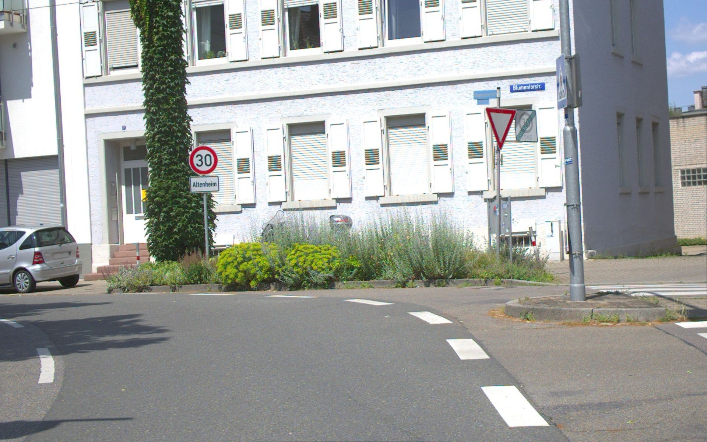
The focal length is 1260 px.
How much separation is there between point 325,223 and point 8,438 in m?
16.7

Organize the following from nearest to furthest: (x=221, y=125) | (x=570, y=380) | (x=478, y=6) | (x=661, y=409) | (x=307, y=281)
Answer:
(x=661, y=409), (x=570, y=380), (x=307, y=281), (x=478, y=6), (x=221, y=125)

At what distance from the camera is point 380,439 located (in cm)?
766

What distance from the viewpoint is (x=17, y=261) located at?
1165 inches

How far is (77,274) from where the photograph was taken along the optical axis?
97.6ft

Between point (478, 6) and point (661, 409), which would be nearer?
point (661, 409)

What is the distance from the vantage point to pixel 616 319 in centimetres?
1318

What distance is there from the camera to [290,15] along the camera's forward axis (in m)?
31.0

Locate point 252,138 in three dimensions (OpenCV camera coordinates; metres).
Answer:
(-2.45, -1.92, 31.35)

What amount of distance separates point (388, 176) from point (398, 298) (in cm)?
1147

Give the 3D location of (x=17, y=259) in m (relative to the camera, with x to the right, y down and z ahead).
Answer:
(-7.84, 1.00, 29.65)

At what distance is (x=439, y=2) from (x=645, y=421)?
22414 mm

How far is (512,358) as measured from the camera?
35.4 ft

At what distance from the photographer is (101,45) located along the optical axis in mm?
32943

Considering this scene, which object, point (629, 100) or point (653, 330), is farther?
point (629, 100)

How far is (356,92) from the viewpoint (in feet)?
99.4

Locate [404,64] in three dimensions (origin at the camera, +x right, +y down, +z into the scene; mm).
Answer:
(1261, -3578, 29840)

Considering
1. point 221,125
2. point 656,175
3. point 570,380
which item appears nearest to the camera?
point 570,380

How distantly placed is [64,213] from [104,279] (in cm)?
258

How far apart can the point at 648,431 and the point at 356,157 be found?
22848mm

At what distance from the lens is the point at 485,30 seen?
2903 cm

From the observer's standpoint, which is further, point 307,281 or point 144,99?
point 144,99

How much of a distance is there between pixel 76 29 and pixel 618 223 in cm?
1487
